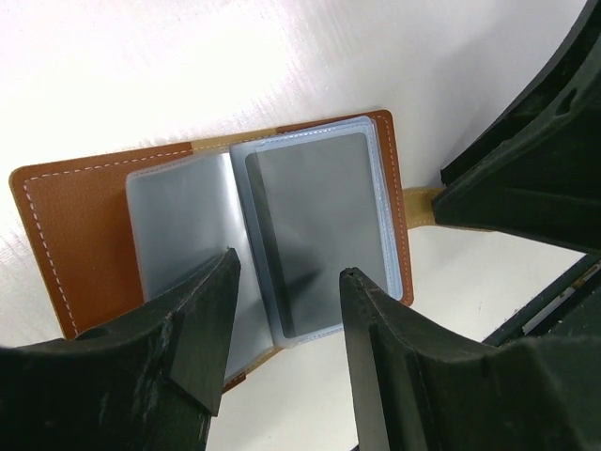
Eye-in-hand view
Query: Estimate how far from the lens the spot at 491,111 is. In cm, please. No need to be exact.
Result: Approx. 21 centimeters
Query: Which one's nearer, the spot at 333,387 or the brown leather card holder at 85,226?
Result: The brown leather card holder at 85,226
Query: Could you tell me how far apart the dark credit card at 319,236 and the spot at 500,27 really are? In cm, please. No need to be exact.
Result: Approx. 16 centimeters
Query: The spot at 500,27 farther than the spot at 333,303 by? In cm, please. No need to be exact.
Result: Approx. 3 centimeters
